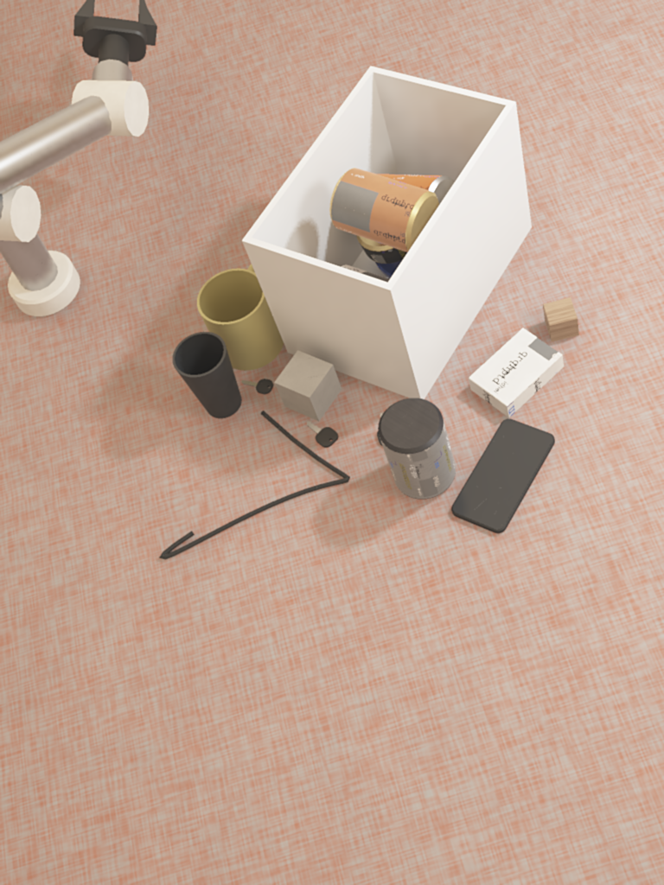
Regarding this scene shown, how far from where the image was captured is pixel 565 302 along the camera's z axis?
1570mm

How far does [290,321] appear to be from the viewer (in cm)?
158.6

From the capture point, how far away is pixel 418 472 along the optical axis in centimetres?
145.0

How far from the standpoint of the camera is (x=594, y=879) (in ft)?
4.067

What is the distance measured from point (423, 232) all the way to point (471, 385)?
0.220 meters

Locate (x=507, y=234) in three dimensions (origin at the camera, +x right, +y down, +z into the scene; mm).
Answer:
(222, -263, 1629)

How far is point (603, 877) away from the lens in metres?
1.239

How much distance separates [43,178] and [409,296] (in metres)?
0.761

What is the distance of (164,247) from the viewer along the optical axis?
5.948 feet

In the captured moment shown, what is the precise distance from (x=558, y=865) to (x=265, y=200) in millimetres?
993

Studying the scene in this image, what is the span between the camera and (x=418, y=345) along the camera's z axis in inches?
59.44

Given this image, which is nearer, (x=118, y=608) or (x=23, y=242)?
(x=118, y=608)

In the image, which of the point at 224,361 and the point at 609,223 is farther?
the point at 609,223

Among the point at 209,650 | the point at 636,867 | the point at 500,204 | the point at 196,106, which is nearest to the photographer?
the point at 636,867

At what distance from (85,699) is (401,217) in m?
0.653

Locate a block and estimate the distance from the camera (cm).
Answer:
(560, 319), 155.8 cm

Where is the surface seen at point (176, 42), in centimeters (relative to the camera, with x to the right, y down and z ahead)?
(-24.7, -63.6, 204.9)

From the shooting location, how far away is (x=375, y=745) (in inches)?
53.46
